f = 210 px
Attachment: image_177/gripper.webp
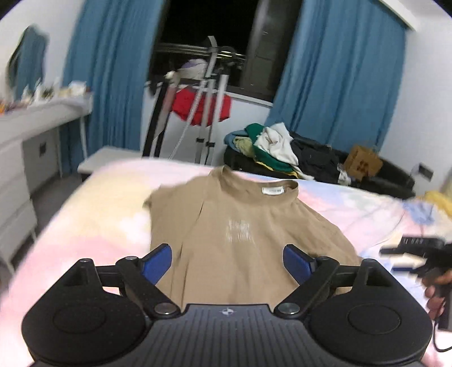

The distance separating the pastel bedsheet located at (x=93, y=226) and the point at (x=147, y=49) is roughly 1580 millimetres.
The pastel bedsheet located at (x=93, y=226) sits 305 millimetres from the camera.
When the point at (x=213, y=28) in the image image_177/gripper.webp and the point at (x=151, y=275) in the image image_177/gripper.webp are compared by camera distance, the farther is the point at (x=213, y=28) in the image image_177/gripper.webp.
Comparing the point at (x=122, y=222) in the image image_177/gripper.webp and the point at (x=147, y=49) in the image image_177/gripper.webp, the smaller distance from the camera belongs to the point at (x=122, y=222) in the image image_177/gripper.webp.
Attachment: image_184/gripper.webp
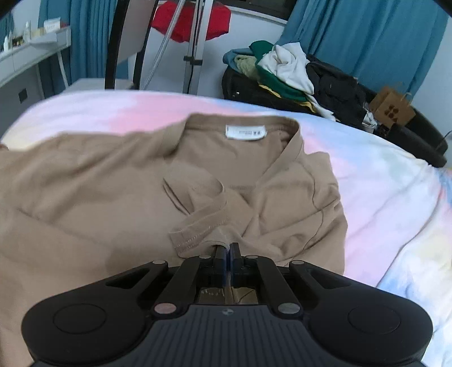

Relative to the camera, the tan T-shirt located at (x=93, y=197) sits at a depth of 161 millimetres.
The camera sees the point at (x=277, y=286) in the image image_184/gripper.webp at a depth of 71 millimetres.
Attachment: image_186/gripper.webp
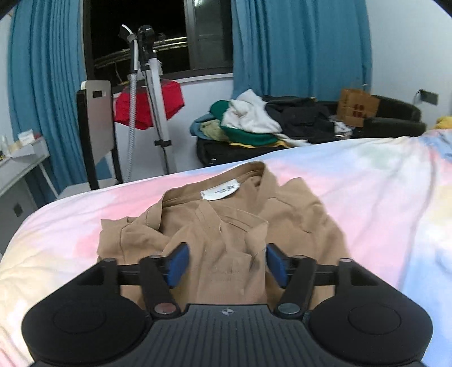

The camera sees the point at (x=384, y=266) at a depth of 162 millimetres.
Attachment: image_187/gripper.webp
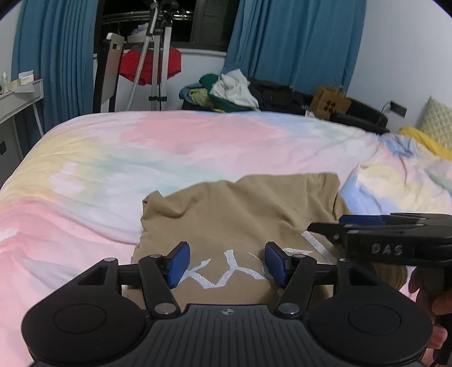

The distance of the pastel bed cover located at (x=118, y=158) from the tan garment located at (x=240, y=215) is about 243 millimetres.
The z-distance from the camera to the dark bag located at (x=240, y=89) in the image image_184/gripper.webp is 926 millimetres.
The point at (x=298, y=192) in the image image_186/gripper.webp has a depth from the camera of 212 millimetres.
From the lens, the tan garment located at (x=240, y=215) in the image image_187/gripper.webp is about 187 millimetres away.
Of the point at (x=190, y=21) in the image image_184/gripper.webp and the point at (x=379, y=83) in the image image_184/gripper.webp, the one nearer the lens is the point at (x=190, y=21) in the image image_184/gripper.webp.
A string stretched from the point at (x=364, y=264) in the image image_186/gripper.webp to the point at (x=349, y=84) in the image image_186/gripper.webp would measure 1827 millimetres.
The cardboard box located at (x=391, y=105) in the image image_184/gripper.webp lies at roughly 1069 millimetres from the camera.
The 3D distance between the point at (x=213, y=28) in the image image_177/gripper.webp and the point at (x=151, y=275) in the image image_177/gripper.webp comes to 2026 millimetres.
